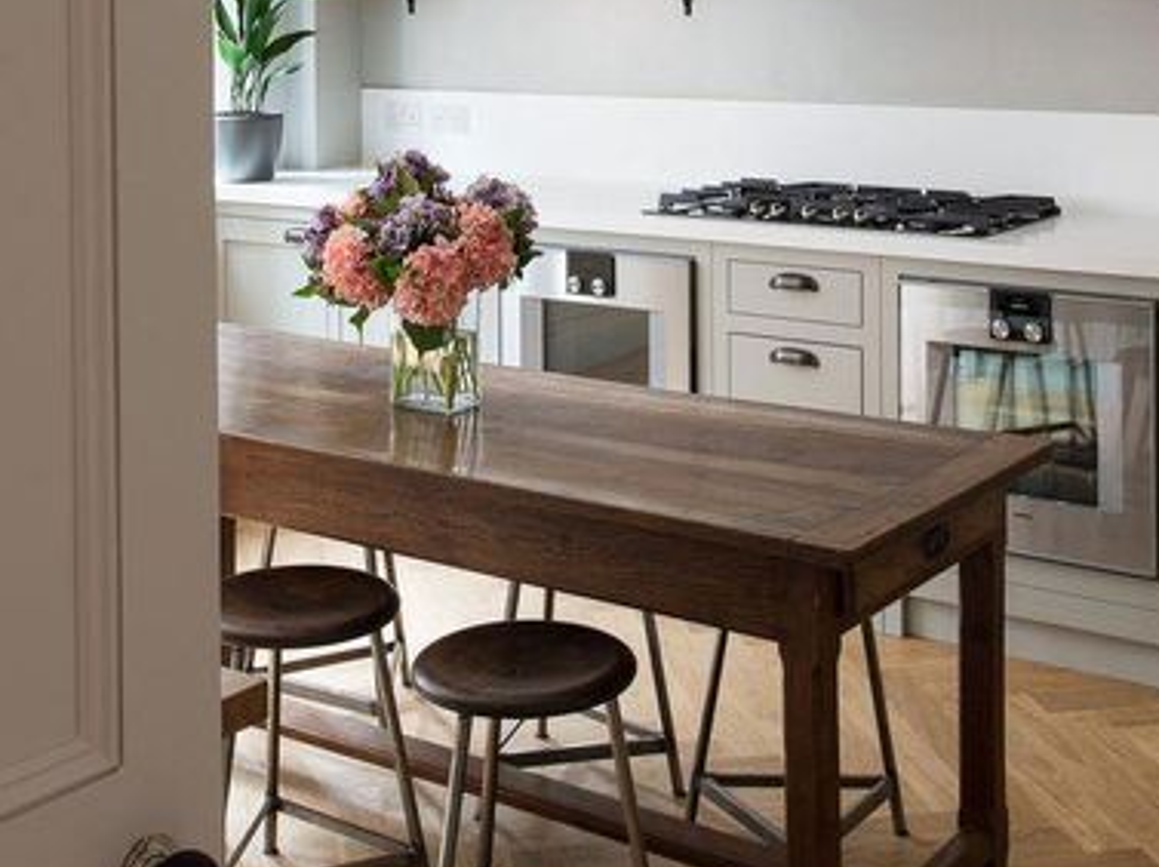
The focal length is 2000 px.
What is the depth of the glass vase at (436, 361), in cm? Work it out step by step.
Edge pixels: (458, 321), (458, 416)
True span ~ 16.8 cm
Span in the image = 416 - 321 = 95 px
Distance = focal length * true span / span in the image = 2000 * 16.8 / 95 = 353.7 cm
